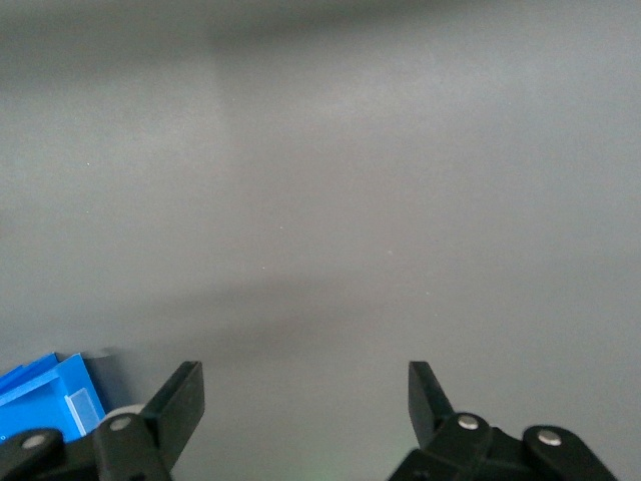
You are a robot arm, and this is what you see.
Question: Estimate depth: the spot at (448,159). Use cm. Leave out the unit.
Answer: 54.4

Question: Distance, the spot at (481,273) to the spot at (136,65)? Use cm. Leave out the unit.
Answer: 57.1

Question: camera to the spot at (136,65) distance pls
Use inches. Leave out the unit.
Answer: 20.6

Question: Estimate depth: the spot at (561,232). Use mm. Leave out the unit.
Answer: 562

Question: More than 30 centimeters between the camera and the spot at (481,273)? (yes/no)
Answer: Yes.

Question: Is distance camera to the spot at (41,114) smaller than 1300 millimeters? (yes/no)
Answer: Yes.

